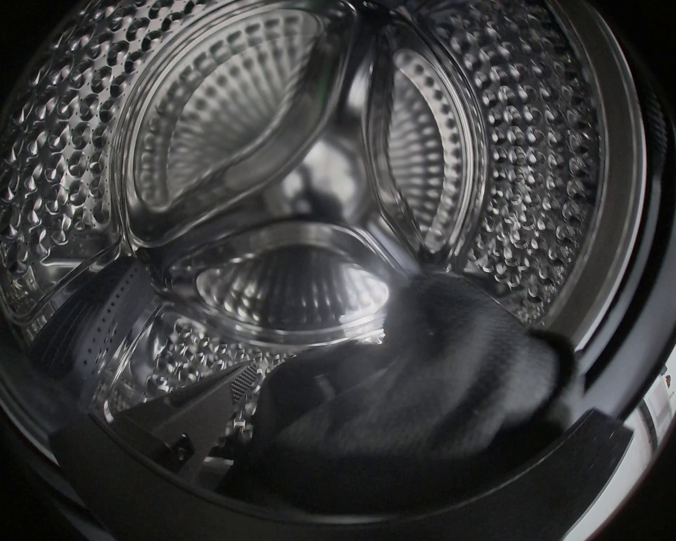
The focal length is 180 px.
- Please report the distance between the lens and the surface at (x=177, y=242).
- Approx. 19.4 cm
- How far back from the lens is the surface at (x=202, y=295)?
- Approx. 23.2 cm
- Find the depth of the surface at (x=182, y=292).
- Approx. 21.6 cm
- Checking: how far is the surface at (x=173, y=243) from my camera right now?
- Approx. 19.3 cm
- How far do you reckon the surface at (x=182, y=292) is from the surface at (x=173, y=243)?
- Approx. 7.1 cm
